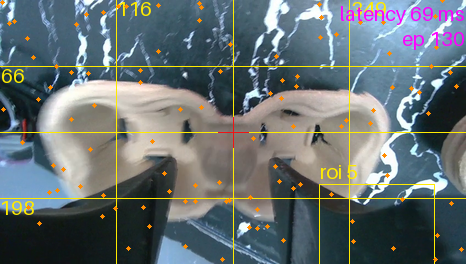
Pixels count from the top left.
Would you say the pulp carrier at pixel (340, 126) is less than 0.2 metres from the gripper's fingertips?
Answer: Yep.
